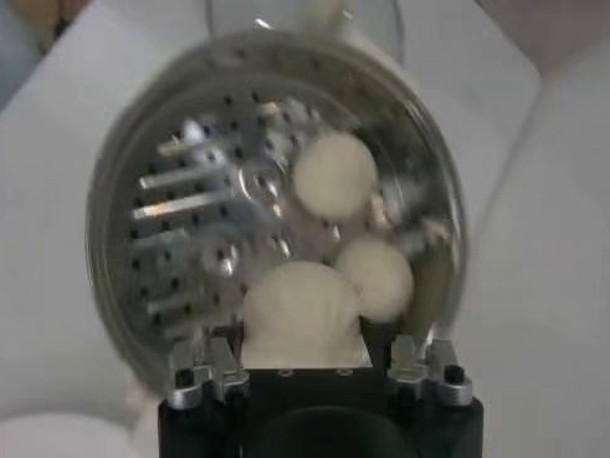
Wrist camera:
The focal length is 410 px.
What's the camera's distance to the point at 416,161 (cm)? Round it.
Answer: Somewhere near 38 cm.
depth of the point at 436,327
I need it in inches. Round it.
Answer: I'd estimate 14 in.
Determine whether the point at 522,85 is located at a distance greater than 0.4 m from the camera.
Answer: Yes.
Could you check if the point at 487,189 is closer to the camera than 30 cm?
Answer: No.
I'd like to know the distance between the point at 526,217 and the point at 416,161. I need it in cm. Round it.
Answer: Estimated: 32 cm.
